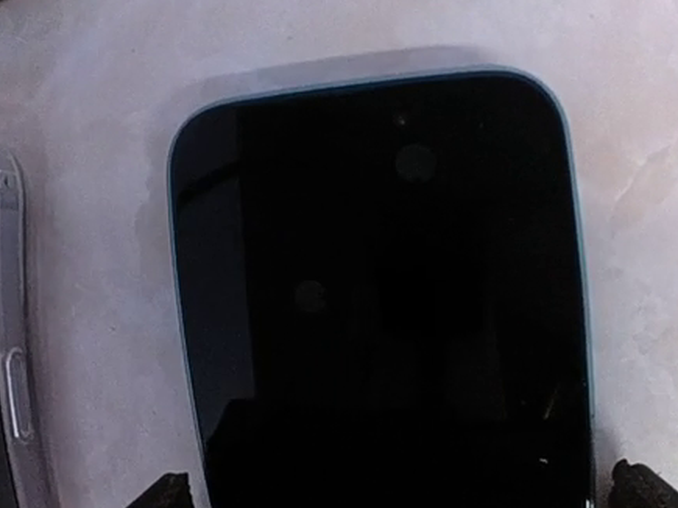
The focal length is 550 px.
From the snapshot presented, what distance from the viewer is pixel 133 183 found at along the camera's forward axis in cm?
10.9

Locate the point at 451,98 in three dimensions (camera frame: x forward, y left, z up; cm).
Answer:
(8.8, -1.9, 2.6)

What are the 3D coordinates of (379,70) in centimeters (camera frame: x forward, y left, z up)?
(10.1, -0.7, 3.5)

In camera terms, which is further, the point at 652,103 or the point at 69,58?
the point at 69,58

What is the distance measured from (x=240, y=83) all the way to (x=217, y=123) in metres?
0.015

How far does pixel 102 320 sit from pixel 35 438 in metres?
0.034

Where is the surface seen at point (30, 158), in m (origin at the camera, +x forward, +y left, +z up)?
(0.114, 0.072, 0.021)

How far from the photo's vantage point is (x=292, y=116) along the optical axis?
0.305 feet

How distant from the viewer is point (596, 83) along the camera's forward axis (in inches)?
3.70

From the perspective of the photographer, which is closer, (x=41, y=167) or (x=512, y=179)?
(x=512, y=179)

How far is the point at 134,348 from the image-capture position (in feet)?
0.356

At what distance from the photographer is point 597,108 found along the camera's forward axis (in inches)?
3.70

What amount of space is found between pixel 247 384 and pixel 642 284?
75 millimetres

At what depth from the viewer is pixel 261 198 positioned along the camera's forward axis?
3.70 inches

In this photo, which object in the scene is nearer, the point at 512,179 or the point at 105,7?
the point at 512,179

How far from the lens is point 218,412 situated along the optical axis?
96 mm

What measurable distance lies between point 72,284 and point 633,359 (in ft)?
0.380

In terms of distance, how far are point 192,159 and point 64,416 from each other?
0.067m

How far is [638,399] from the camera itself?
3.63 inches

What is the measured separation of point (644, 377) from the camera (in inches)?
3.63
